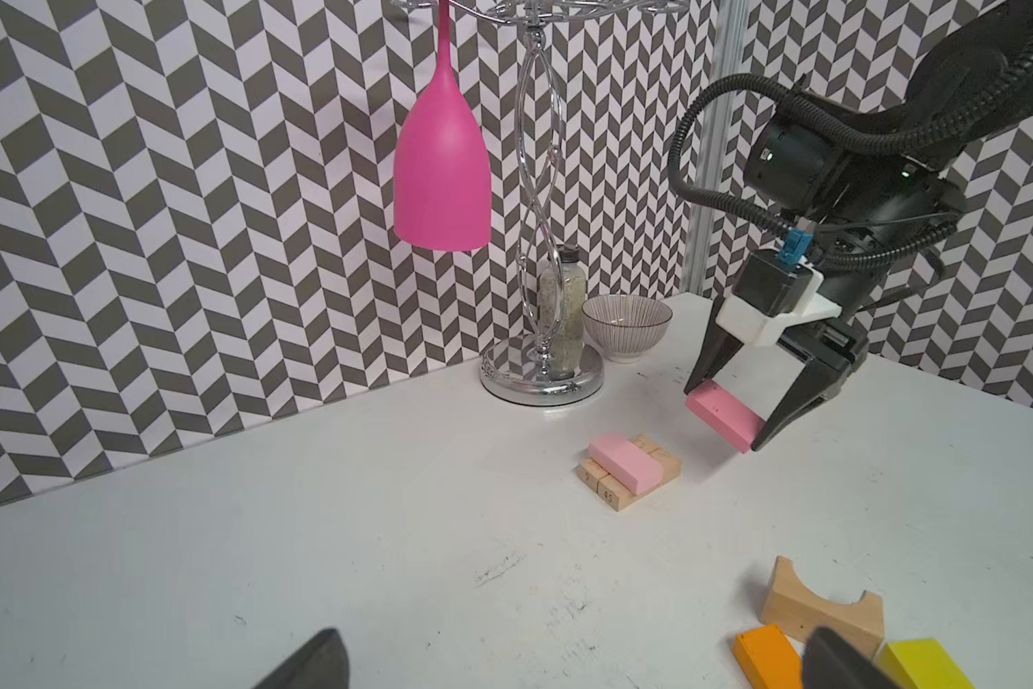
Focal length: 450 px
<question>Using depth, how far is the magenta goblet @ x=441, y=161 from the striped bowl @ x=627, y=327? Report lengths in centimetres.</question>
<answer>It's about 26.6 centimetres.</answer>
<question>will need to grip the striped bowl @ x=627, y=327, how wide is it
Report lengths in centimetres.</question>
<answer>Probably around 10.0 centimetres.</answer>
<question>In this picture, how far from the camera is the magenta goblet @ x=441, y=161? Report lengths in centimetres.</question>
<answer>I'd estimate 36.0 centimetres.</answer>
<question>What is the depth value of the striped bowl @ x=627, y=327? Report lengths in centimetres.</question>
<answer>Its depth is about 53.7 centimetres.</answer>
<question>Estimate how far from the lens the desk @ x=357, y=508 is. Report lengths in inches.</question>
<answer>Somewhere near 14.1 inches.</answer>
